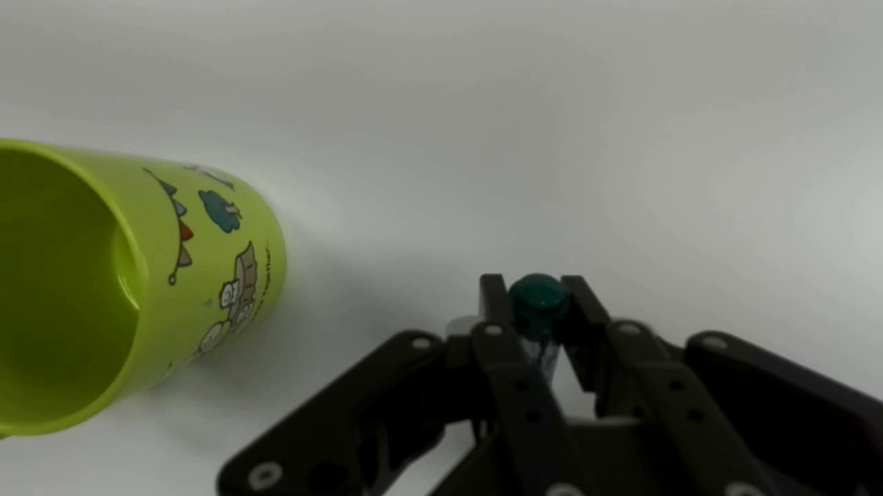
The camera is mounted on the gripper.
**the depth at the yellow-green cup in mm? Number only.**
228

